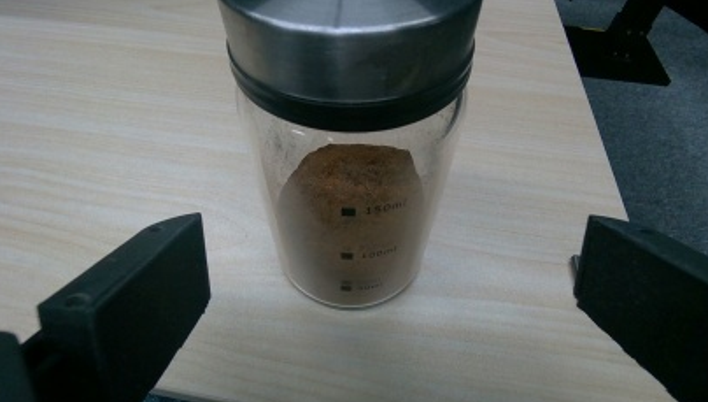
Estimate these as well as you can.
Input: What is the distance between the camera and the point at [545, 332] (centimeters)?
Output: roughly 13.7 cm
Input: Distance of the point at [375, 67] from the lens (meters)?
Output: roughly 0.066 m
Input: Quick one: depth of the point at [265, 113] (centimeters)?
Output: roughly 7.9 cm
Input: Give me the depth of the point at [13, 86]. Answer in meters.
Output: roughly 0.220 m
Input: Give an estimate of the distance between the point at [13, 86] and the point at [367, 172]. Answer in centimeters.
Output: roughly 24.9 cm
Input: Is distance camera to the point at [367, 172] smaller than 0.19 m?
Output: yes
